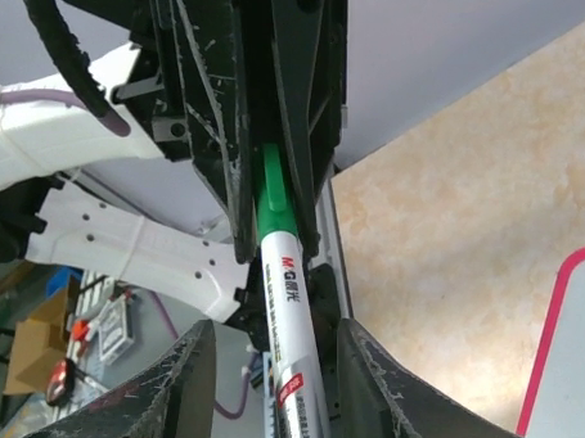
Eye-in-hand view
the spot at pixel column 35, row 394 depth value (mm): 2438
nearer to lens (the spot at pixel column 522, row 321 / the spot at pixel column 293, row 10): spot at pixel column 293, row 10
real distance the spot at pixel column 350, row 73 to the spot at pixel column 293, row 10 (mm): 588
depth reading for the spot at pixel column 478, row 7 (mm): 692
estimated depth of the spot at pixel column 350, row 73 (mm): 743
